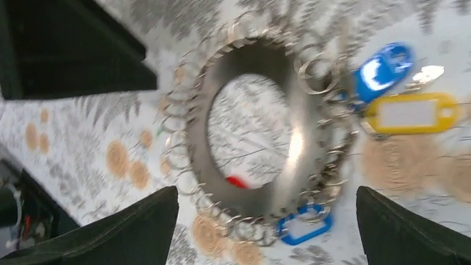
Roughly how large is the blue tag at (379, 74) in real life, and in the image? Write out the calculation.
Actual span ≈ 3.9 cm
Edge pixels: (357, 92), (411, 49)
Apparent span = √((411 − 357)² + (92 − 49)²) = 69 px
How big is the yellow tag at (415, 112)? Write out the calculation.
Actual span ≈ 5.0 cm
Edge pixels: (366, 115), (459, 111)
Apparent span = √((459 − 366)² + (115 − 111)²) = 93 px
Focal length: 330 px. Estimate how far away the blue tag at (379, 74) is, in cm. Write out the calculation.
Depth = focal length × actual span ÷ apparent span = 330 × 3.9 ÷ 69 = 18.7 cm
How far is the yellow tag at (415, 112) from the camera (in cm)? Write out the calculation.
Depth = focal length × actual span ÷ apparent span = 330 × 5.0 ÷ 93 = 17.7 cm
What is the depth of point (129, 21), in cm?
32.7
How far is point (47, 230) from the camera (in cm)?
45.7
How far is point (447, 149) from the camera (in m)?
0.182
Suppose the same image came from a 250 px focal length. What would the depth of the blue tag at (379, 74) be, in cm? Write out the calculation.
Depth = focal length × actual span ÷ apparent span = 250 × 3.9 ÷ 69 = 14.1 cm
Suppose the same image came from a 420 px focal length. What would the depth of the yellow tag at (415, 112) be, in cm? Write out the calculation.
Depth = focal length × actual span ÷ apparent span = 420 × 5.0 ÷ 93 = 22.6 cm
